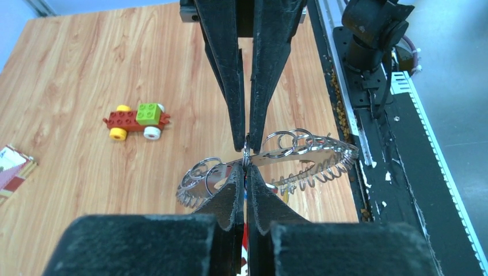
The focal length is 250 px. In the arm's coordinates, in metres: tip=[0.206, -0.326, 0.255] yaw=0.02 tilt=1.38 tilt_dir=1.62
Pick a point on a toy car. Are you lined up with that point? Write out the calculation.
Toy car: pixel (146, 120)
Going straight down, the gripper lands at: (268, 229)
Error right in the image: about -0.195 m
Error up in the image: about 0.168 m
Image right, in the arm's axes = (cos(yaw), sin(yaw)) = (cos(0.02), sin(0.02)) = (1.000, 0.020)
Image up, in the arm's axes = (-sin(yaw), cos(yaw)) = (-0.020, 1.000)
Move = error right * image right + error up * image up = -0.195 * (1.000, 0.020) + 0.168 * (-0.020, 1.000) = (-0.198, 0.164) m
Target = tip + move = (0.206, -0.326) + (-0.198, 0.164) = (0.008, -0.162) m
Length of the move = sqrt((-0.198)^2 + 0.164^2) = 0.257 m
Lined up (within 0.02 m)? 0.257 >= 0.02, so no
